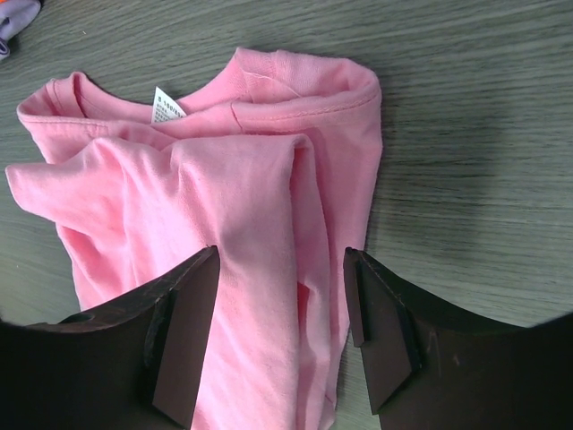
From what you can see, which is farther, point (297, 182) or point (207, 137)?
point (207, 137)

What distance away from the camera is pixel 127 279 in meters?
0.23

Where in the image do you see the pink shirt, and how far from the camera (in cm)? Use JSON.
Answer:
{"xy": [223, 178], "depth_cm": 14.8}

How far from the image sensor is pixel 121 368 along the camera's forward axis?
0.210 feet

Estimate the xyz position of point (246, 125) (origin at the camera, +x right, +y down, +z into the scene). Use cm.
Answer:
(-1.9, -4.2, 16.5)

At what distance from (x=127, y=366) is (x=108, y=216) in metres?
0.17

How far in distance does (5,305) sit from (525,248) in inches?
24.28

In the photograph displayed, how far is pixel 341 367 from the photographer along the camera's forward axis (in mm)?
200

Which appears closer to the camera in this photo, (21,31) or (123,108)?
(123,108)

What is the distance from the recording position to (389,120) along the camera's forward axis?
0.15 m

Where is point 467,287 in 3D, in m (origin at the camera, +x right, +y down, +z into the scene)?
(0.077, 0.031, 0.149)

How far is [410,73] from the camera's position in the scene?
0.14 metres

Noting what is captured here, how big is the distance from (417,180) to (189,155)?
3.98 inches

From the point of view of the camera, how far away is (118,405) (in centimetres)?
6.8

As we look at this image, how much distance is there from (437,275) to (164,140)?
0.530 ft

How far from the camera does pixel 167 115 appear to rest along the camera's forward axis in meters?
0.20

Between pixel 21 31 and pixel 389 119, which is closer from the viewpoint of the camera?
pixel 389 119

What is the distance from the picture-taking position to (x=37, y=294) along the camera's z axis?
0.41m
